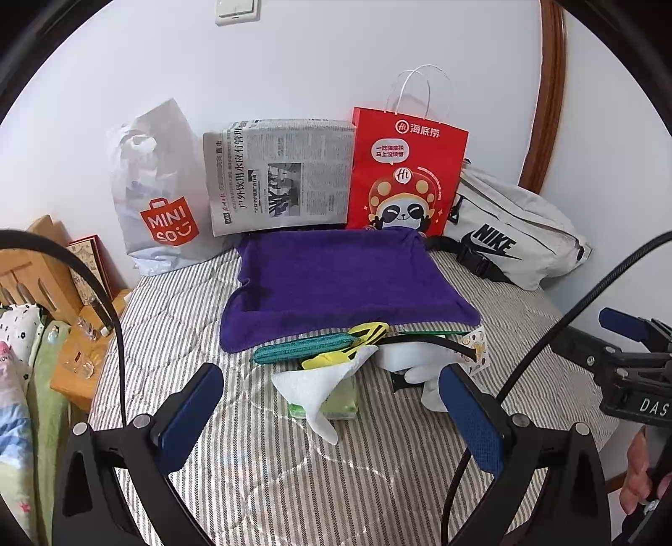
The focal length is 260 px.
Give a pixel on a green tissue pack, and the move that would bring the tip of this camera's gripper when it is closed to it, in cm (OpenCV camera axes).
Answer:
(342, 405), offset (1.2, 8.8, 12.8)

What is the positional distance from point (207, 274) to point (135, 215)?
179mm

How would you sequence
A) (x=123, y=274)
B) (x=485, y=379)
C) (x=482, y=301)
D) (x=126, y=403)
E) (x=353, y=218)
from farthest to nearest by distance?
1. (x=123, y=274)
2. (x=353, y=218)
3. (x=482, y=301)
4. (x=485, y=379)
5. (x=126, y=403)

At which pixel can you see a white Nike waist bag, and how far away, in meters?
(510, 235), 0.438 meters

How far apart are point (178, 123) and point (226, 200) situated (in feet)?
0.543

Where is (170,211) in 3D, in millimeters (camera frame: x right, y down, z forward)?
(-255, -127, 336)

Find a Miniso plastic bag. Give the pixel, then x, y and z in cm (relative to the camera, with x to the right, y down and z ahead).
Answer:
[162,198], at (-25.8, -14.3, 31.3)

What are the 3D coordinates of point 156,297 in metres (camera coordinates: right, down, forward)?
(-0.317, 0.010, 0.390)

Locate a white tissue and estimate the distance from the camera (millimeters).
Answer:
(313, 384), 219 millimeters

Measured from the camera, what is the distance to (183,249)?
412 millimetres

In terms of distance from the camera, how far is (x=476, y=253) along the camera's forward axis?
48.3 cm

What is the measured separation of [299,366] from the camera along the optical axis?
313 millimetres

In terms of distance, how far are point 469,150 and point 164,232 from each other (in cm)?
69.8

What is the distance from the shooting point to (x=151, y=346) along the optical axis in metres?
0.316

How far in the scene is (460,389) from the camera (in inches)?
3.49

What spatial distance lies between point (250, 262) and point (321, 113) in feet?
1.074

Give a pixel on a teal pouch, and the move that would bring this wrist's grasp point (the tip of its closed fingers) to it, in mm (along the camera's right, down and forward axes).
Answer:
(300, 349), offset (-31, 24, 128)

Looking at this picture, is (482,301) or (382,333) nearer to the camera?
(382,333)

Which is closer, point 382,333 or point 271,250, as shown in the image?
point 382,333

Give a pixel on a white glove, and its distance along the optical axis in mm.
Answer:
[424, 368], 291 mm

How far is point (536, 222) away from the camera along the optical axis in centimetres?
40.1

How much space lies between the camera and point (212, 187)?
1.247ft

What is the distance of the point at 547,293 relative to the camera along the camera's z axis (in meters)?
0.486
